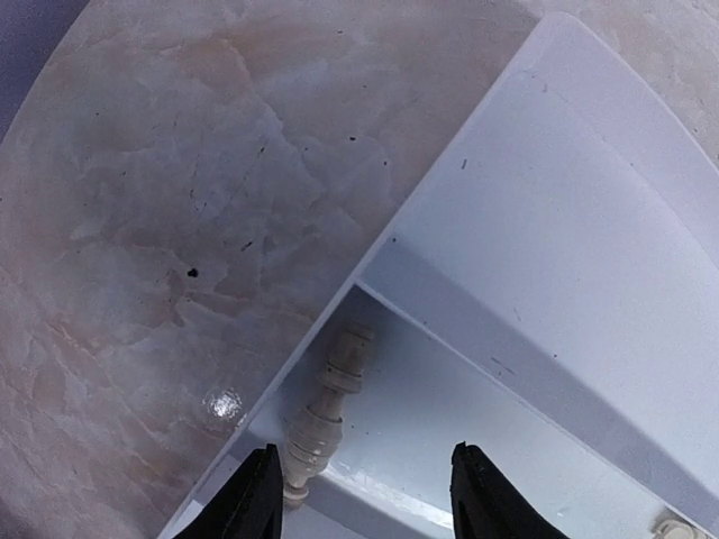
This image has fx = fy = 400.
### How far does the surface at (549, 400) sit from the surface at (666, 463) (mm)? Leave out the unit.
84

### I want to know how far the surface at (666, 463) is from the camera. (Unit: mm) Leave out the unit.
129

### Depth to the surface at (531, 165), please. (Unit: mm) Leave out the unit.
125

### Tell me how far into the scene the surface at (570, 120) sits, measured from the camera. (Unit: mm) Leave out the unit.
125

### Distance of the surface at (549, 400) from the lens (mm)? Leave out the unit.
127

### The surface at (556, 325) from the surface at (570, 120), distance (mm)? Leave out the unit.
75

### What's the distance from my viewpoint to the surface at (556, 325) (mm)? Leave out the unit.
127

